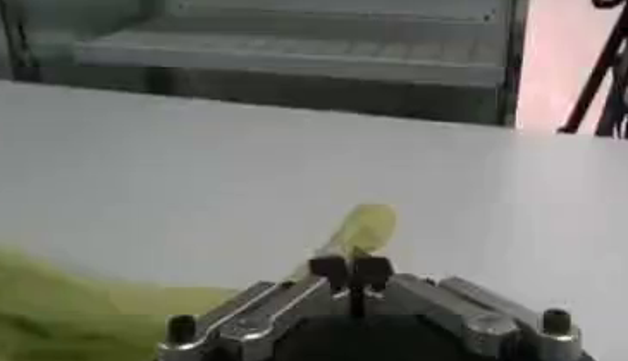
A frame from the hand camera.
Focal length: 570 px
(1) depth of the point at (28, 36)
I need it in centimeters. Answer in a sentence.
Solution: Seen from the camera, the point at (28, 36) lies at a depth of 114.3cm.
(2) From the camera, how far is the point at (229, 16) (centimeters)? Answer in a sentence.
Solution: In this image, the depth of the point at (229, 16) is roughly 142.4cm.
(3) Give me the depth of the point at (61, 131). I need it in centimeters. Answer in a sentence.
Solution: Relative to the camera, the point at (61, 131) sits at a depth of 57.9cm.
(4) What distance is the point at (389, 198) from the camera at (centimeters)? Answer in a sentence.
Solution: Relative to the camera, the point at (389, 198) sits at a depth of 42.8cm.
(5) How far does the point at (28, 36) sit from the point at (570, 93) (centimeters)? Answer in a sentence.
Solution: The estimated distance from the point at (28, 36) to the point at (570, 93) is 118.0cm.
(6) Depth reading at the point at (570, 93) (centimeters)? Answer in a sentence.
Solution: The point at (570, 93) appears at a camera distance of 128.8cm.
